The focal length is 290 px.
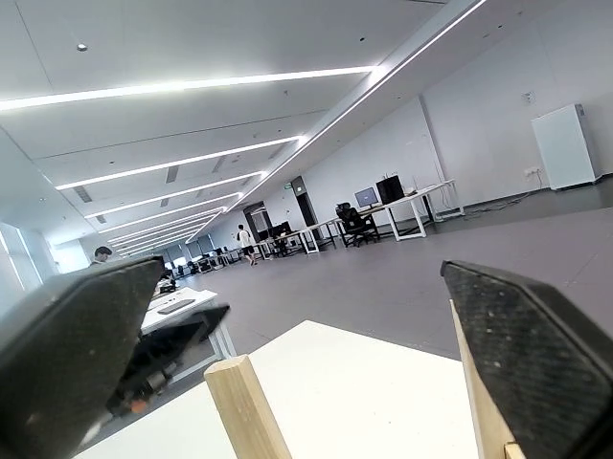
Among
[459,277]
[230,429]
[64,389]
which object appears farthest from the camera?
[230,429]

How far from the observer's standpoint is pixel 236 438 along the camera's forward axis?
18.2cm

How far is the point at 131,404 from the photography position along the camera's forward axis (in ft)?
0.743

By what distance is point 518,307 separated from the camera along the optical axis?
6.6 centimetres

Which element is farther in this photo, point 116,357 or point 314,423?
point 314,423

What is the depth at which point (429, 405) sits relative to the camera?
0.370 meters

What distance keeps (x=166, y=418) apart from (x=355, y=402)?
1.345 ft

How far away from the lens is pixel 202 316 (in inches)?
10.34

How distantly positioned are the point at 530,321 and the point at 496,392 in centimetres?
2.5

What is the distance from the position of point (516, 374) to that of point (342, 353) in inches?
20.98

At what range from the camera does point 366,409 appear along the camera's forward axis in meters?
0.405

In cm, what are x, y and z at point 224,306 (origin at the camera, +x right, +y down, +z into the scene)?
(-8.0, 5.9, 28.6)

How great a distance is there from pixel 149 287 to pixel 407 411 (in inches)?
15.40

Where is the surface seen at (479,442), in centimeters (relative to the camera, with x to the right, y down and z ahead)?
(10.6, 12.0, 17.7)

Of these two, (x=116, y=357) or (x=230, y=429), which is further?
(x=230, y=429)

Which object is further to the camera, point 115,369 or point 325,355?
point 325,355

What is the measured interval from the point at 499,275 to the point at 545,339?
17 mm

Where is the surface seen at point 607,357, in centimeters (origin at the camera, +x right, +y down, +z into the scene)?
(5.3, 2.0, 5.0)

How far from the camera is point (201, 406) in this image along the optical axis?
58.1cm

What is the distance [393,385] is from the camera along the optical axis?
16.91 inches

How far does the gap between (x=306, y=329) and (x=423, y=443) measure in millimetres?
425

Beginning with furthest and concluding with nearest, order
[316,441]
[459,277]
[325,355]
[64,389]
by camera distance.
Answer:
[325,355]
[316,441]
[459,277]
[64,389]

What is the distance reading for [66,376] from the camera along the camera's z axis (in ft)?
0.205
